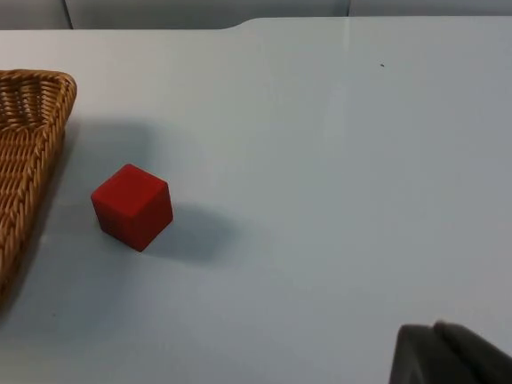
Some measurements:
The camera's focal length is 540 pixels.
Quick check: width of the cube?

6.8 centimeters

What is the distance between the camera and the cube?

46.2 centimeters

